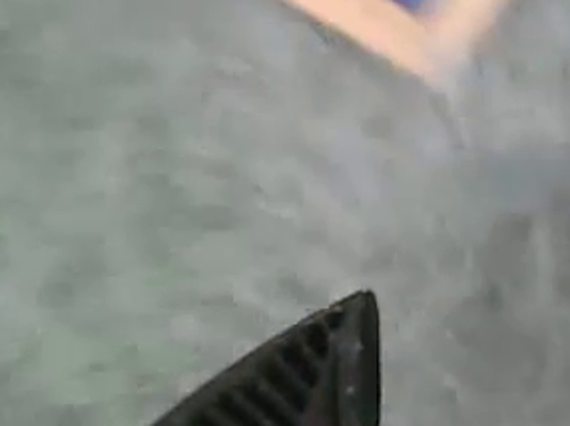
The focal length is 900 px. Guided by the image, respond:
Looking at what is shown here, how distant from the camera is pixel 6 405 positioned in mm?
181

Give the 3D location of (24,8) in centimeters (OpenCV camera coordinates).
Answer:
(-4.6, -3.7, 17.0)

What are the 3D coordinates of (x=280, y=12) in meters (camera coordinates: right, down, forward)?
(-0.001, -0.038, 0.171)

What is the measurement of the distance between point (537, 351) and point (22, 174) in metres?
0.106

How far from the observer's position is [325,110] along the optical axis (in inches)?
6.85

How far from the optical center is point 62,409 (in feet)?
0.596

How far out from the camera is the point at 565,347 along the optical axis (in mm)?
183

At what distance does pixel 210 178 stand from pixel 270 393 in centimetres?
7.5

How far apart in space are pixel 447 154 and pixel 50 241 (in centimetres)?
7.6

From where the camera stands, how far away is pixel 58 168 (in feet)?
0.573

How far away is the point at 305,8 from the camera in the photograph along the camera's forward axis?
0.170 m

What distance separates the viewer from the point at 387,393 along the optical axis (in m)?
0.183

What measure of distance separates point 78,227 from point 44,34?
3.6cm

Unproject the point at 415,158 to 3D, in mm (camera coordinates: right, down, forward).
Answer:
(25, -11, 176)

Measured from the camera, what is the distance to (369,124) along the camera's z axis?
175 mm

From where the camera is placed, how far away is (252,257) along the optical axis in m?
0.178

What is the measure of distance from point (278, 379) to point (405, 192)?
7.4 centimetres

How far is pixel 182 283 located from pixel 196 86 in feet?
0.124
